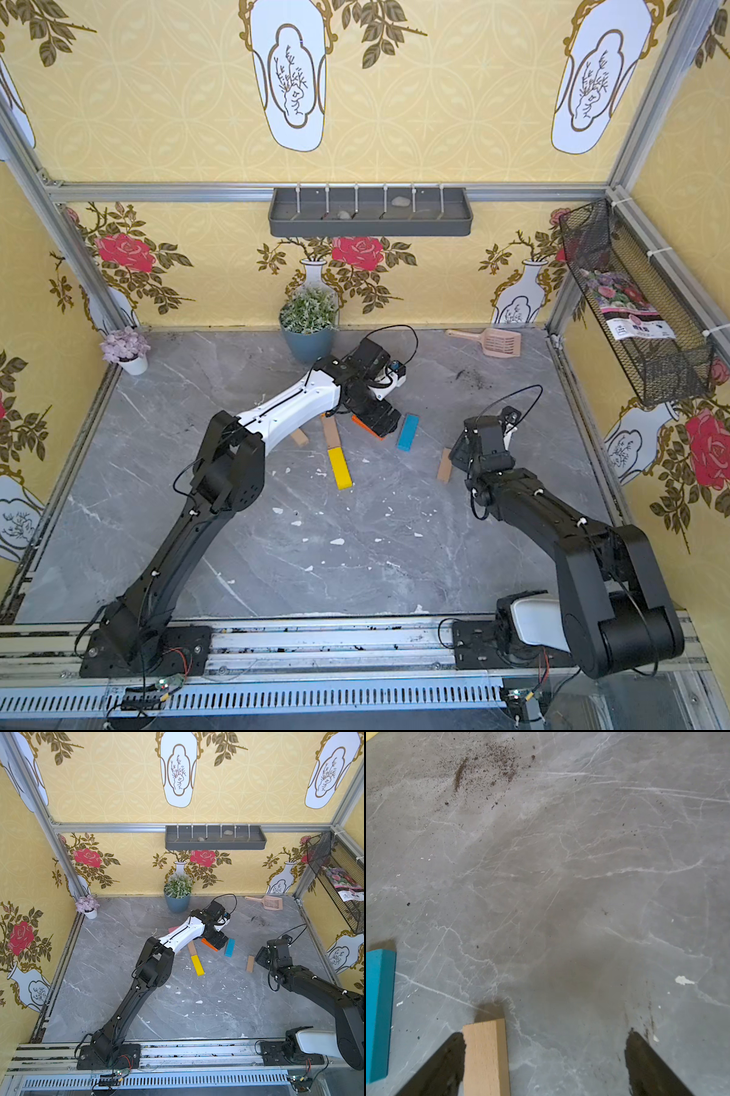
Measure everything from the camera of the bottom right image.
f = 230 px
<question>How far is the tan block seen at (485, 1063) from the spot at pixel (649, 994), in mm? Use a full sentence.</question>
<answer>Between the tan block seen at (485, 1063) and the spot at pixel (649, 994), the distance is 110 millimetres.</answer>
<question>Between the tan block seen at (485, 1063) and the spot at pixel (517, 767), what's closest to the camera? Use a full sentence.</question>
<answer>In the depth comparison of the tan block seen at (485, 1063) and the spot at pixel (517, 767), the closer one is the tan block seen at (485, 1063).</answer>
<question>How far from the spot at pixel (677, 795) is the spot at pixel (608, 923), in mm? Use a full sentence.</question>
<answer>From the spot at pixel (608, 923) to the spot at pixel (677, 795) it is 108 millimetres.</answer>
<question>Calculate the distance from the spot at pixel (380, 751) to the spot at pixel (477, 1048). (Unit: mm) Use a full sentence.</question>
<answer>Taking depth into account, the spot at pixel (380, 751) and the spot at pixel (477, 1048) are 369 millimetres apart.</answer>
